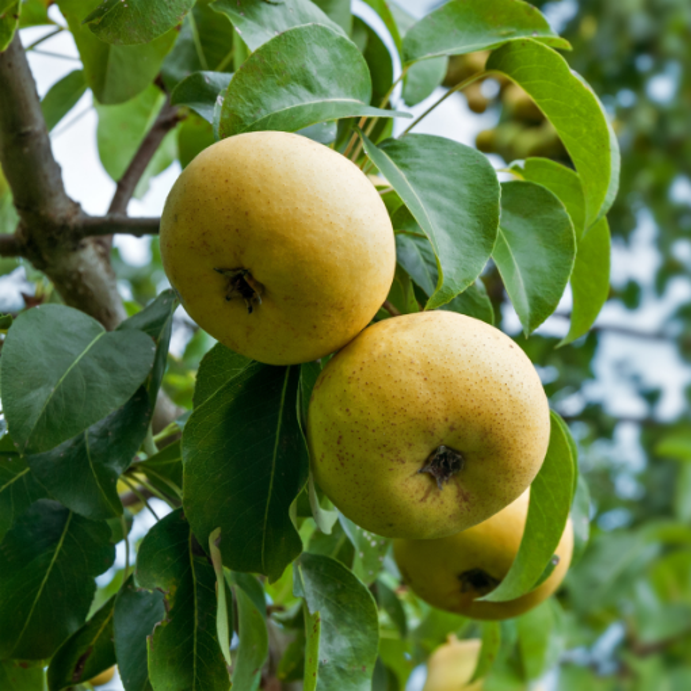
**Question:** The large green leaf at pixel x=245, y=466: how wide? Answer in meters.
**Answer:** I'd put it at 0.037 m.

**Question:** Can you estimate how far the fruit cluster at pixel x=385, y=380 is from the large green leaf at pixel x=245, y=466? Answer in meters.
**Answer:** It comes to 0.062 m.

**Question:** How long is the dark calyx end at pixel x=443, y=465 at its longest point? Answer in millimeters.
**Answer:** Around 13 mm, longest side.

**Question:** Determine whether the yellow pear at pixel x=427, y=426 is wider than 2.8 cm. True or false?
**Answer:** True

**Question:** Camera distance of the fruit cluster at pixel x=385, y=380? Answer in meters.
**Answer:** That's 0.313 m.

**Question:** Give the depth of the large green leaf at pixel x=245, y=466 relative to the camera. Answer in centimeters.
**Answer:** 34.9 cm or so.

